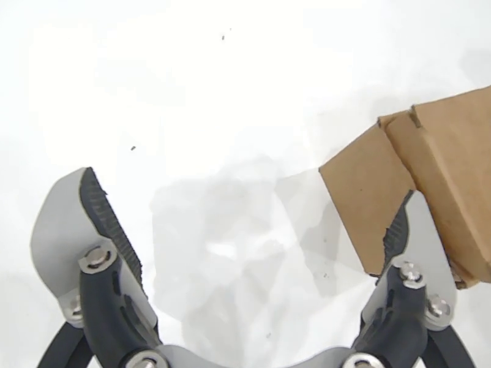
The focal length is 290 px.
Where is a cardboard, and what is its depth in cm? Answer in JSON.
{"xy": [455, 149], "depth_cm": 13.1}
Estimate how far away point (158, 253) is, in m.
0.18
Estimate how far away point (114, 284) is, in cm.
7.4
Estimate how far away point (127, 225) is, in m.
0.18
